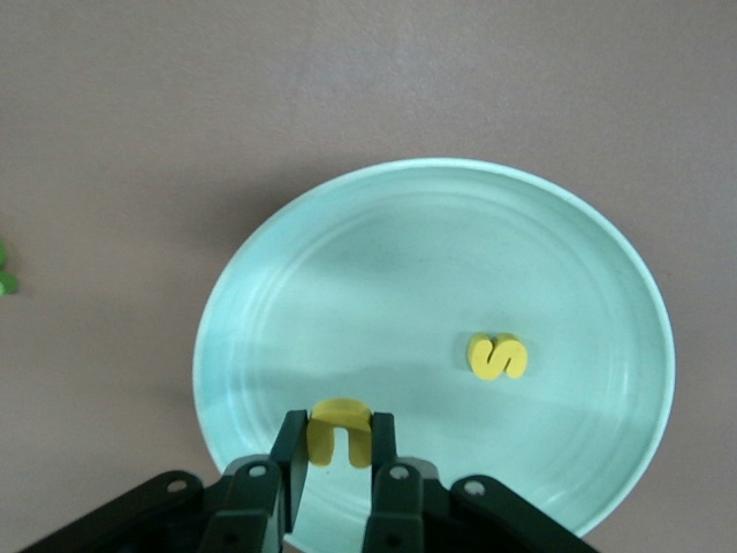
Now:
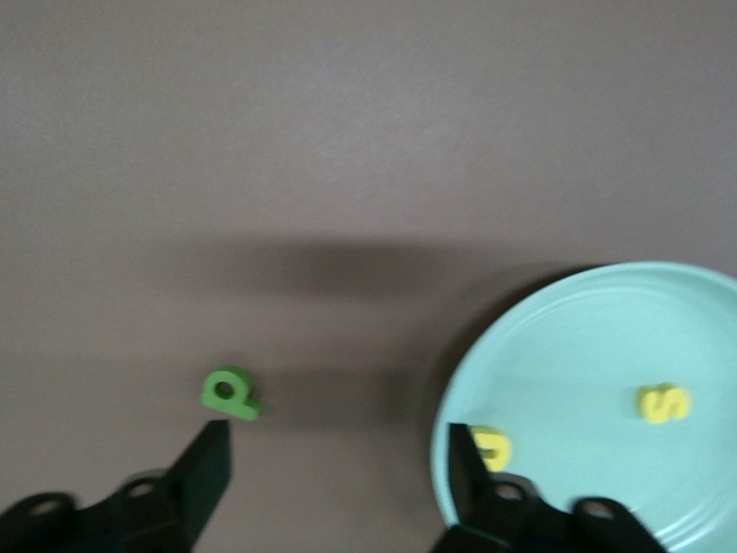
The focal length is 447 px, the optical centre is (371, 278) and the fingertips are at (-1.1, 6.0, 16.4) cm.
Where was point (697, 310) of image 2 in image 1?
[556, 246]
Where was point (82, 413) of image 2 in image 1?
out of view
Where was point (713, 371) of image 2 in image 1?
[565, 328]
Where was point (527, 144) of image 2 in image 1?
out of view
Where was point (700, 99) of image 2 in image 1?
out of view
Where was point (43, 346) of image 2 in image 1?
out of view
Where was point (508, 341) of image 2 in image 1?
[316, 247]
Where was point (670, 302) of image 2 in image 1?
[528, 232]
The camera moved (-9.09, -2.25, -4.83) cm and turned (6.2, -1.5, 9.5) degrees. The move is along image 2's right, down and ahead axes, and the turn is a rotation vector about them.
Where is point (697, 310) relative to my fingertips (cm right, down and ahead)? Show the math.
Same point in image 1: (556, 246)
Lens distortion: small
With the camera's turn undone = (556, 246) rotated by (-6.2, 1.5, -9.5) degrees = (565, 263)
Shift in x = 565 - 697 = -132 px
Pixels from centre = 565 - 371 = 194 px
Depth = (focal length * move right - pixels from centre * move ahead) / shift = (447 * (-9.09) - 194 * (-4.83)) / (-132) = (-4063.23 - (-937.02)) / (-132) = -3126.21 / (-132) = 23.7 cm
Right of the camera ~ 17.5 cm
Down from the camera ~ 1.7 cm
From the fingertips = (right, down, depth) - fingertips = (17.5, 1.7, 23.7) - (-1.1, 6.0, 16.4) = (18.6, -4.3, 7.3) cm
Between the fingers? no
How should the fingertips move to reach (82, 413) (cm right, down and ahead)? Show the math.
Same point in image 1: out of view, so can't triangulate
Depth by eye ~ 25.7 cm
Right of the camera ~ -16.8 cm
Down from the camera ~ 7.8 cm
From the fingertips = (right, down, depth) - fingertips = (-16.8, 7.8, 25.7) - (-1.1, 6.0, 16.4) = (-15.7, 1.8, 9.3) cm
Between the fingers? no
